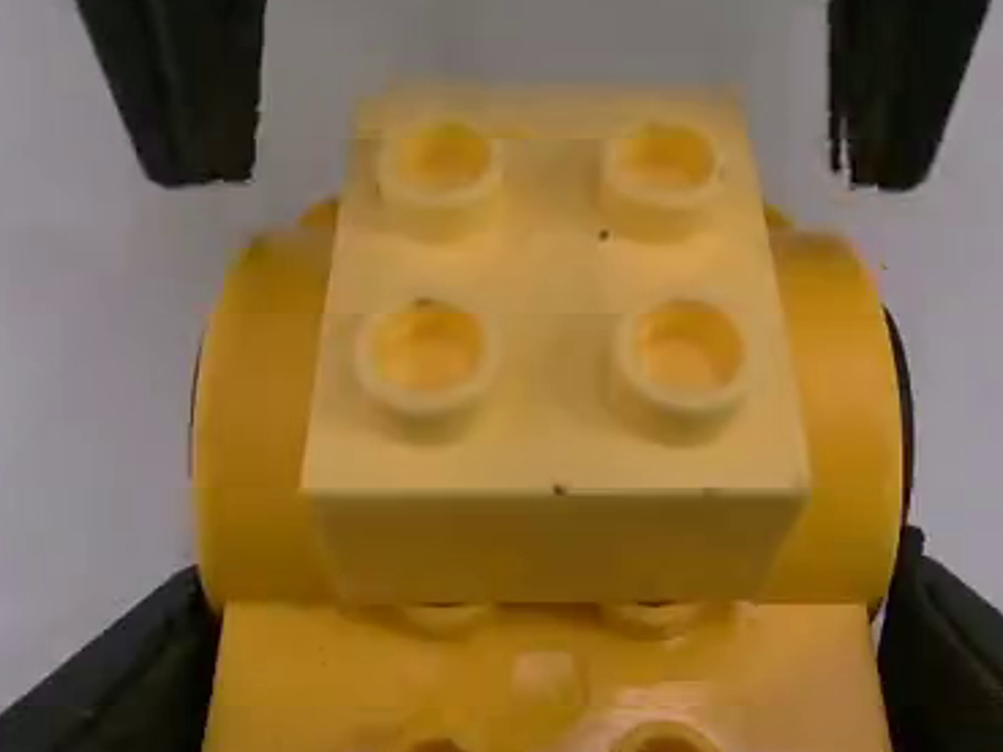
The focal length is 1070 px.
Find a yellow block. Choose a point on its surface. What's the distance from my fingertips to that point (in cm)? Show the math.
Where the fingertips would meet: at (557, 622), depth: about 9.5 cm
Yellow block: at (557, 404), depth: about 7.3 cm
Ahead = object depth - fingertip depth = 7.3 - 9.5 = -2.2 cm
Right of the fingertips: about 0.0 cm
Down from the fingertips: about -2.3 cm
Total distance = sqrt(ahead^2 + right^2 + down^2) = sqrt((-2.2)^2 + 0.0^2 + (-2.3)^2) = 3.2 cm
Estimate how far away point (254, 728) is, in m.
0.075
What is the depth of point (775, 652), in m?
0.081
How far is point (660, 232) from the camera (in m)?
0.080
